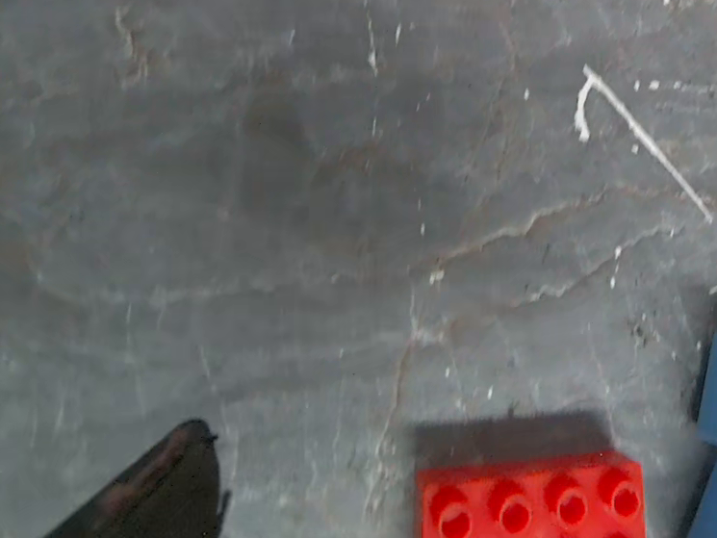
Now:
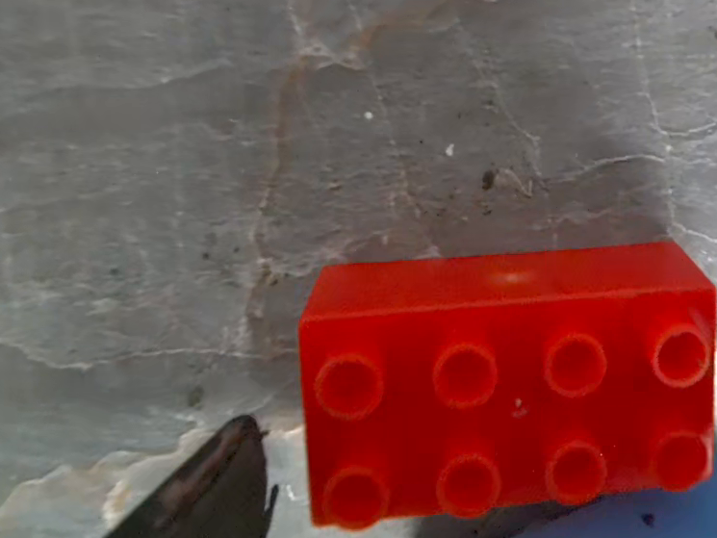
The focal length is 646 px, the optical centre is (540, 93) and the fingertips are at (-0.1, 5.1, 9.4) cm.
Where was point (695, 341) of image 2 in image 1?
[632, 493]
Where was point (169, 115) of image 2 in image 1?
[340, 375]
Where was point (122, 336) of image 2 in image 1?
[292, 523]
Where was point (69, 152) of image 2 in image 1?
[282, 398]
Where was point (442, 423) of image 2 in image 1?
out of view
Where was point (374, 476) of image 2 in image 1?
out of view
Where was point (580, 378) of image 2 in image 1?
[574, 517]
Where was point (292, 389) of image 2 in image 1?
out of view
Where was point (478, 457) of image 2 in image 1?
out of view
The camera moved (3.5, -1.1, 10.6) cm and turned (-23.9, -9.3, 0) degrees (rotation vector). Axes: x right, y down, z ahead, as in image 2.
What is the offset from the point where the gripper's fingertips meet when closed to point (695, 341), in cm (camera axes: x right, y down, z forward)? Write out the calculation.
Match in image 1: (632, 493)
Lens distortion: small, but non-square pixels can throw off triangulation
Depth by eye ~ 9.9 cm
Right of the camera ~ 2.4 cm
Down from the camera ~ 3.5 cm
From the fingertips = (right, down, depth) - fingertips = (2.4, 3.5, 9.9) - (-0.1, 5.1, 9.4) = (2.5, -1.6, 0.5) cm
Between the fingers? maybe
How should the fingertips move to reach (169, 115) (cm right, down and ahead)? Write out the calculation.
Match in image 1: (340, 375)
Lens distortion: small
With the camera's turn undone = (340, 375) rotated by (23.9, 9.3, 0) degrees = (463, 85)
Disparity in x = 463 - 169 = 294 px
Pixels from centre = 463 - 540 = -77 px
Depth = (focal length * move right - pixels from centre * move ahead) / disparity = (646 * 3.5 - (-77) * 10.6) / 294 = (2261 - (-816.2)) / 294 = 3077.2 / 294 = 10.5 cm
Right of the camera = (x - centre x) * depth / focal length = (169 - 540) * 10.5 / 646 = -6.0 cm
Down from the camera = (y - centre y) * depth / focal length = (115 - 93) * 10.5 / 646 = 0.4 cm
From the fingertips = (right, down, depth) - fingertips = (-6.0, 0.4, 10.5) - (-0.1, 5.1, 9.4) = (-5.9, -4.7, 1.1) cm
Between the fingers? no
